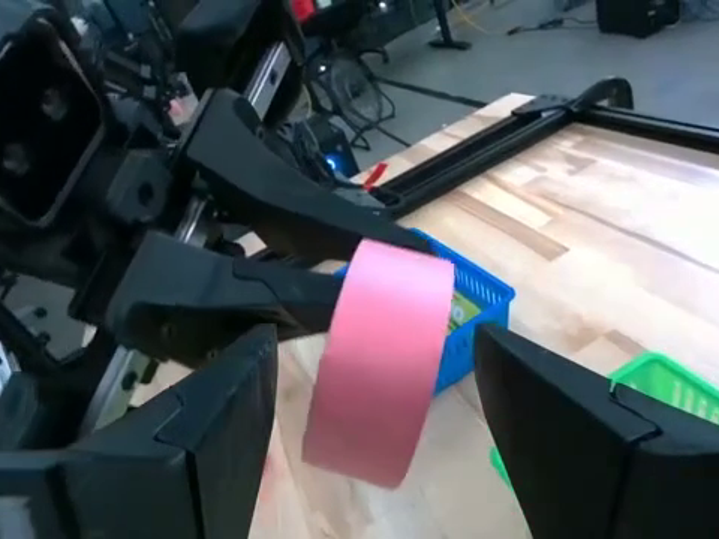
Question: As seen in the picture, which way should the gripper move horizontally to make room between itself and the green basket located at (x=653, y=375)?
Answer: Left.

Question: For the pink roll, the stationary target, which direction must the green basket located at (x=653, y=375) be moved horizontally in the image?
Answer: Left.

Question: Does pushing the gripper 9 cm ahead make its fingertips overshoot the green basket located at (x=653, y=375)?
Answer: No.

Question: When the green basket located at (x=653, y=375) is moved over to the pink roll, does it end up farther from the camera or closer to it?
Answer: Closer.

